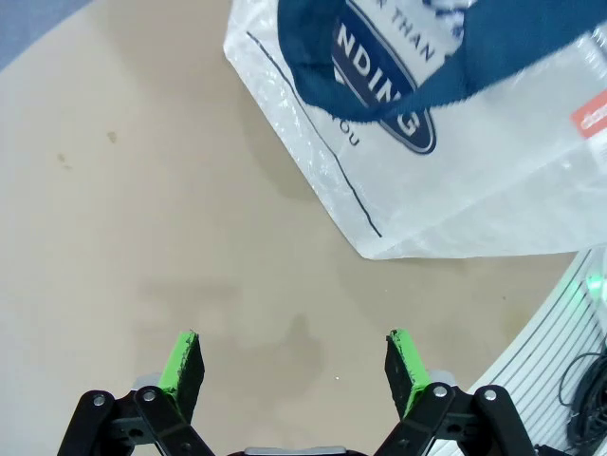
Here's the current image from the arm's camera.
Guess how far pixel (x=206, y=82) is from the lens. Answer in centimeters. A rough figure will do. 30 cm.
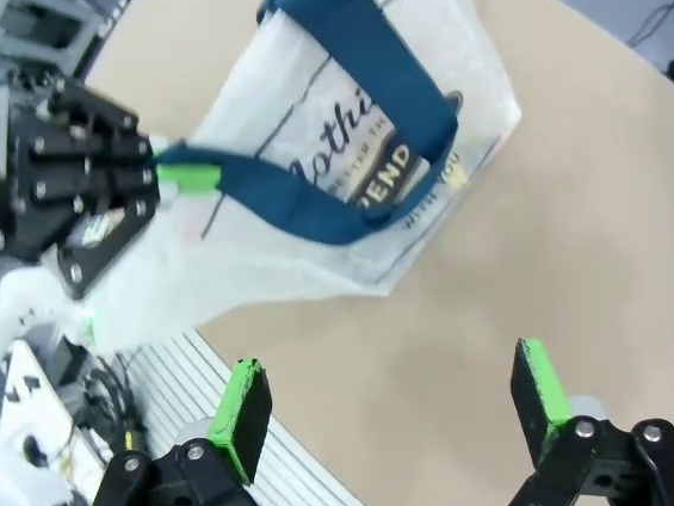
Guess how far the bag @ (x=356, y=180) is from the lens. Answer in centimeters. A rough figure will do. 29 cm.
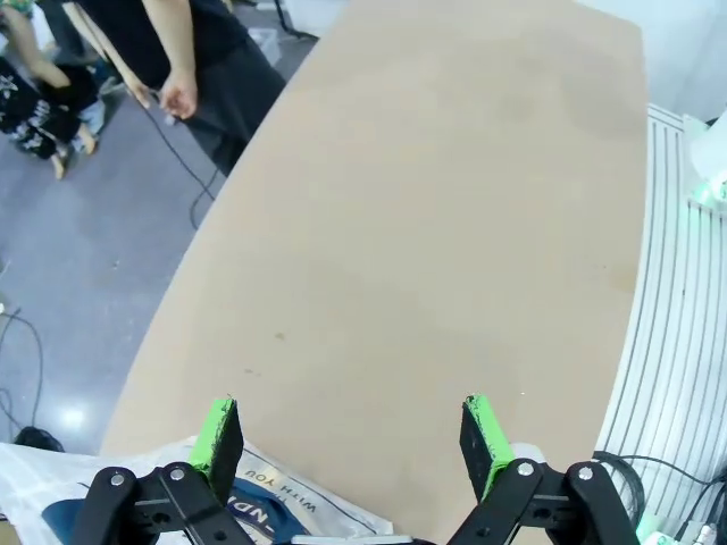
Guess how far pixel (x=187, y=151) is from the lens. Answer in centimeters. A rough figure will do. 180 cm.
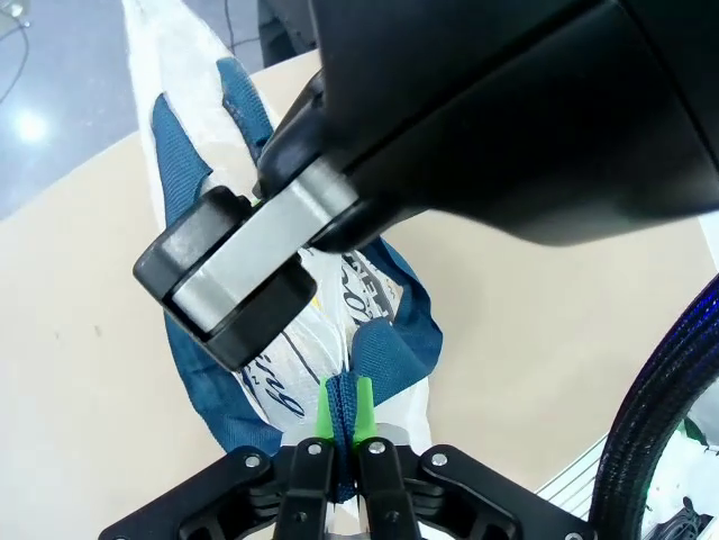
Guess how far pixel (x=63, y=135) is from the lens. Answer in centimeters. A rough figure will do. 129 cm.
